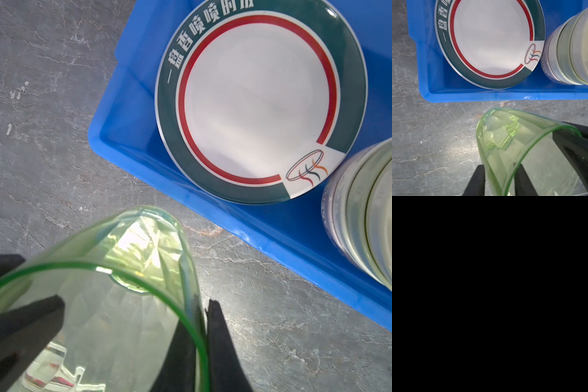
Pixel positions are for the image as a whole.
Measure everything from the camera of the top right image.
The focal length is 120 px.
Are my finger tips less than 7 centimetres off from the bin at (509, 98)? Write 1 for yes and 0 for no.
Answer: 0
